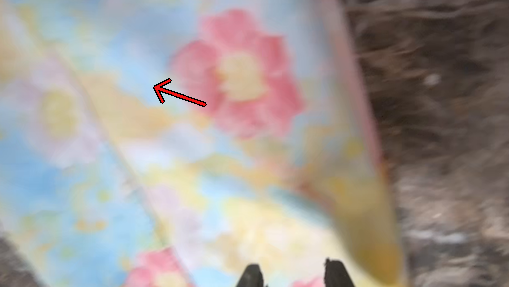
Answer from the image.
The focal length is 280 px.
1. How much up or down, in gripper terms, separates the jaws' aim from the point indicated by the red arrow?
1.9 inches up
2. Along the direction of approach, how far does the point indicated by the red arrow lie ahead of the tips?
1.7 inches
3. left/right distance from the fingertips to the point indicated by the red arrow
2.2 inches to the left
